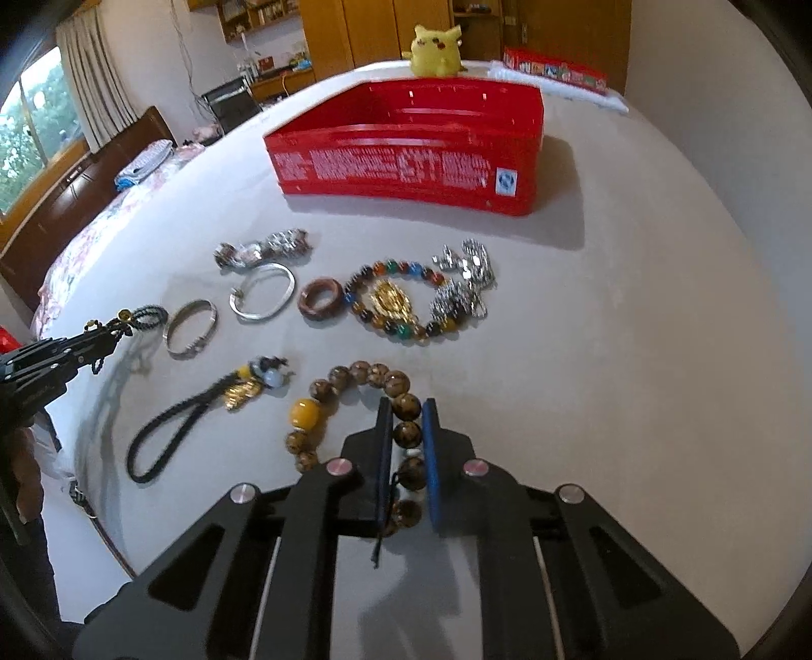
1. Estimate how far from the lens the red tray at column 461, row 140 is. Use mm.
Roughly 185 mm.
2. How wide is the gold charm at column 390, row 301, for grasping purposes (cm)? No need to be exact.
Best guess: 2 cm.
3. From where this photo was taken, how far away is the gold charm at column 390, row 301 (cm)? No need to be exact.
Somewhere near 18 cm.
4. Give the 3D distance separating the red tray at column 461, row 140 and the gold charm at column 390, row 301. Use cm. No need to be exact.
It's about 12 cm.
